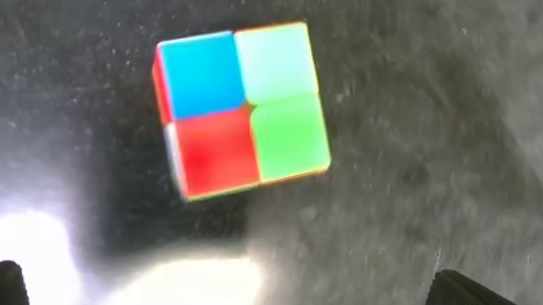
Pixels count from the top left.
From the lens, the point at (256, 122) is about 0.14 meters away.
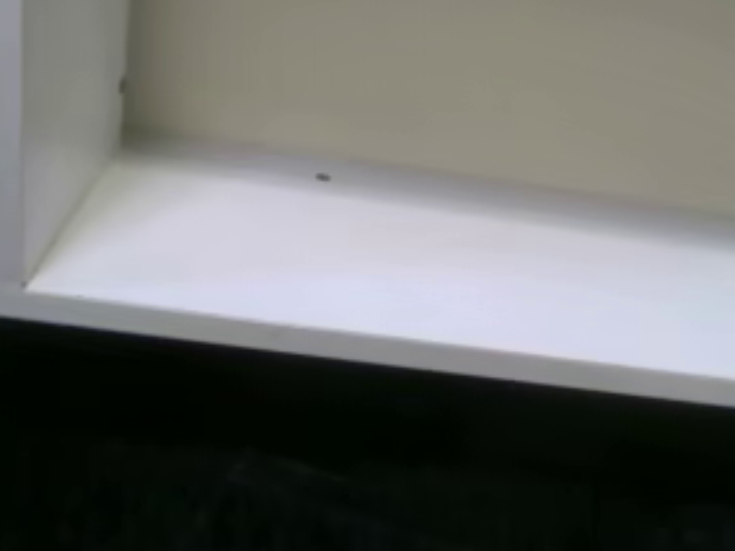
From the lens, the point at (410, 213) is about 0.43 meters away.
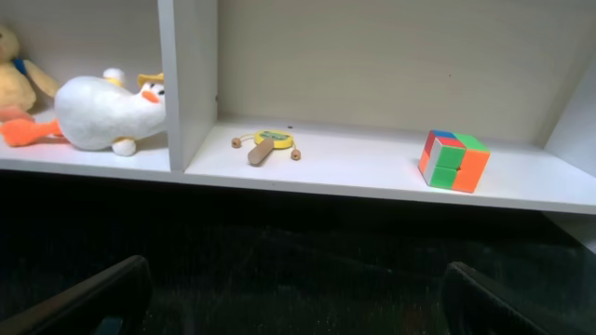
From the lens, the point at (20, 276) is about 0.28 meters away.
